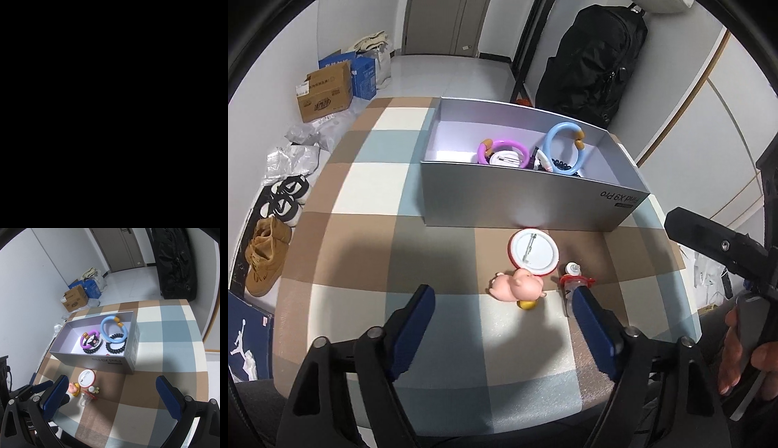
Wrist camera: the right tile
| closest between the point at column 560, row 70 and the silver box located at column 531, row 197 | The silver box located at column 531, row 197. |
| which farther the point at column 364, row 199 vs the point at column 644, row 146 | The point at column 644, row 146. |
| the point at column 535, row 349 depth value | 0.13 m. |
| sensor-to-point at column 405, row 206 distance | 0.16 m. |
| the point at column 551, row 88 z-depth | 0.48 m. |
| the point at column 364, row 199–the silver box located at column 531, row 197 distance | 0.14 m. |
| real distance the point at column 551, row 88 to the point at column 560, row 70 | 0.06 m. |
